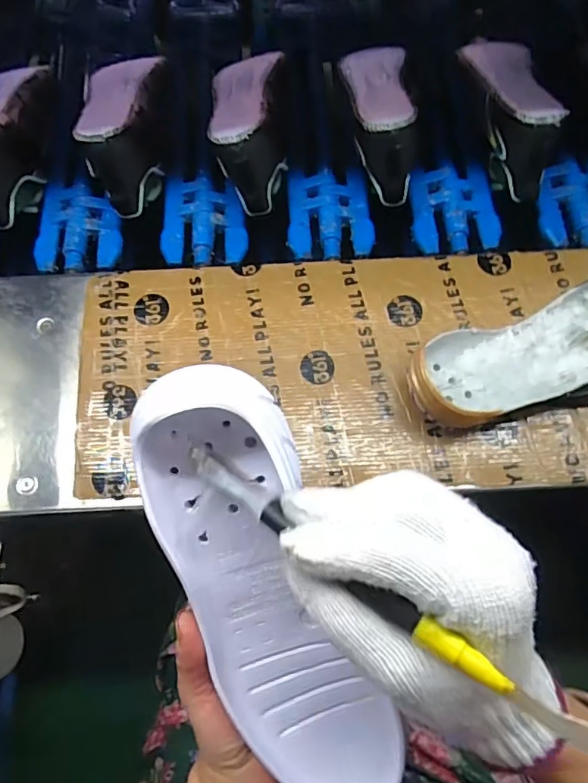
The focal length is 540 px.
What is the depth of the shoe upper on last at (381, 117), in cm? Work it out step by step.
Endpoints: (367, 48), (401, 206)
Real size ≈ 17.8 cm
Size in pixels = √((401 - 367)² + (206 - 48)²) = 162 px
Depth = focal length × real size / size in pixels = 540 × 17.8 / 162 = 59.3 cm
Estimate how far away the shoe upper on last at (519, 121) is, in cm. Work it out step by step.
Endpoints: (485, 39), (531, 201)
Real size ≈ 18.6 cm
Size in pixels = √((531 - 485)² + (201 - 39)²) = 168 px
Depth = focal length × real size / size in pixels = 540 × 18.6 / 168 = 59.8 cm
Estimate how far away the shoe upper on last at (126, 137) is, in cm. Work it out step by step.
Endpoints: (120, 61), (123, 218)
Real size ≈ 17.3 cm
Size in pixels = √((123 - 120)² + (218 - 61)²) = 157 px
Depth = focal length × real size / size in pixels = 540 × 17.3 / 157 = 59.5 cm
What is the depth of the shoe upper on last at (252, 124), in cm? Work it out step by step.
Endpoints: (247, 58), (249, 216)
Real size ≈ 17.4 cm
Size in pixels = √((249 - 247)² + (216 - 58)²) = 158 px
Depth = focal length × real size / size in pixels = 540 × 17.4 / 158 = 59.5 cm
